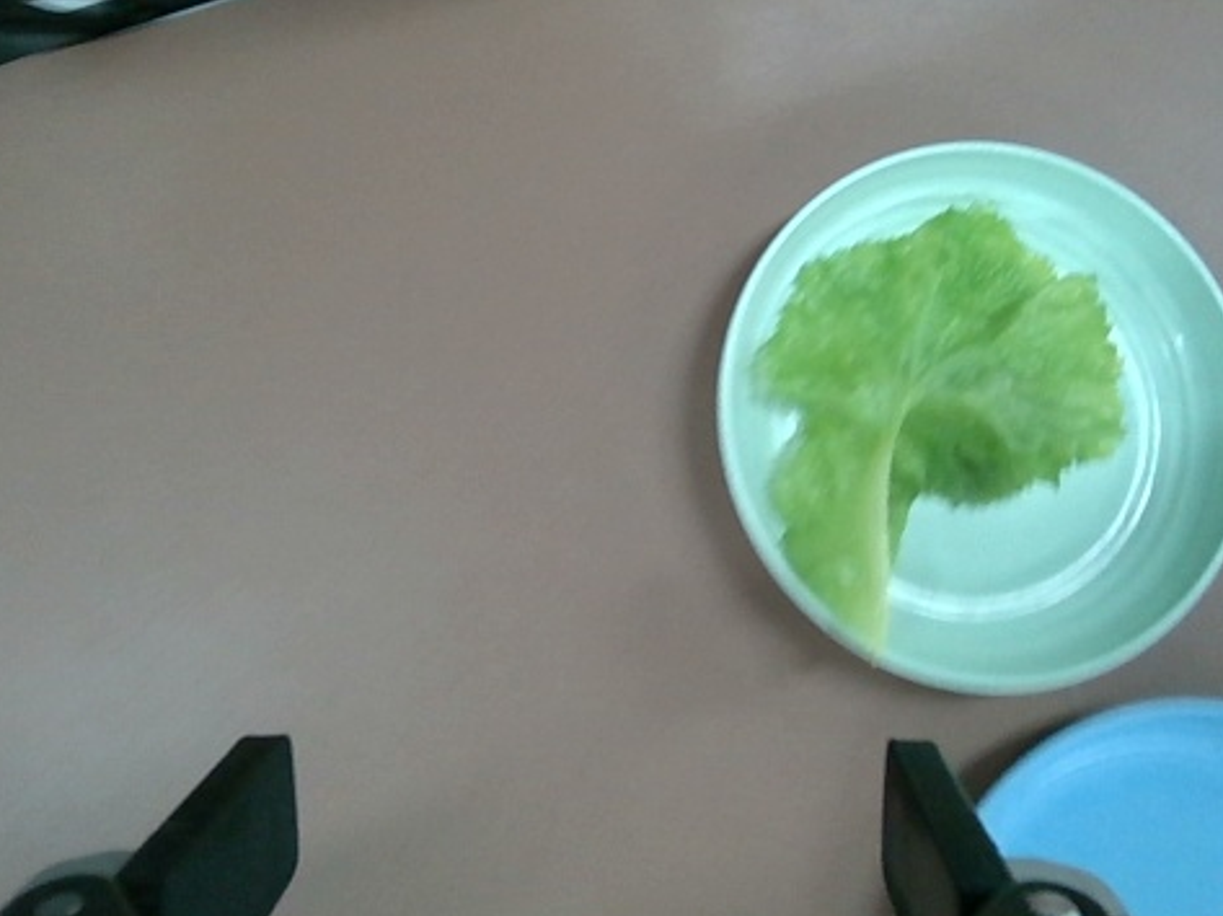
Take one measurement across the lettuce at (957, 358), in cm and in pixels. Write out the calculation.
Physical size ≈ 13.9 cm
Endpoints: (779, 509), (1060, 272)
Size in pixels = sqrt((1060 - 779)^2 + (509 - 272)^2) = 368 px
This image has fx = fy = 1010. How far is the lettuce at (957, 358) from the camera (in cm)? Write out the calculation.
Depth = focal length * physical size / size in pixels = 1010 * 13.9 / 368 = 38.1 cm
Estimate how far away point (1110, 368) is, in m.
0.366
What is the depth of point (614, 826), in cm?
35.5
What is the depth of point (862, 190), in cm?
36.7
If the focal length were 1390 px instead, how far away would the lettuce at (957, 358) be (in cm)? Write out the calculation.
Depth = focal length * physical size / size in pixels = 1390 * 13.9 / 368 = 52.5 cm
